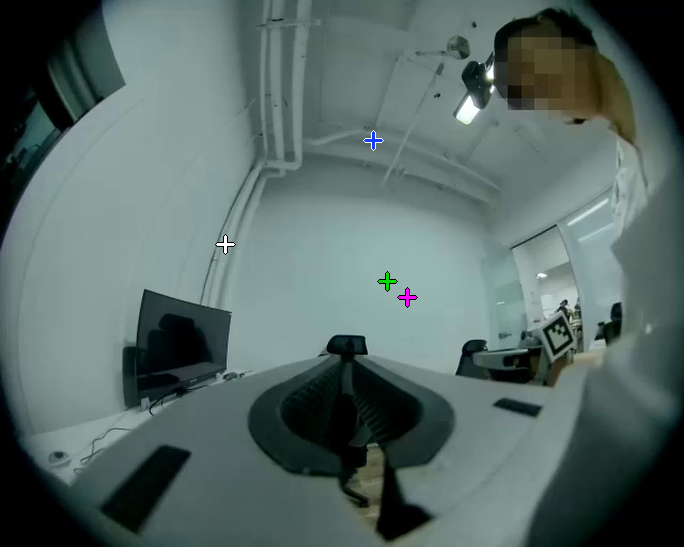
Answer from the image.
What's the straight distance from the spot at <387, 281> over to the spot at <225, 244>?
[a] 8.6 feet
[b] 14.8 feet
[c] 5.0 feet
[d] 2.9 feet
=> c
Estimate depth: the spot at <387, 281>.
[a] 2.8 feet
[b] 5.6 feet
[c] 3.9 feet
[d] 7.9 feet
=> b
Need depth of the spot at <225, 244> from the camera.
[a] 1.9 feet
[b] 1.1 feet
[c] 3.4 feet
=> c
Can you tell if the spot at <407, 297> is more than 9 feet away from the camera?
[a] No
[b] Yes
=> a
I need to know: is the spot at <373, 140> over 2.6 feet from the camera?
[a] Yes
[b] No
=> a
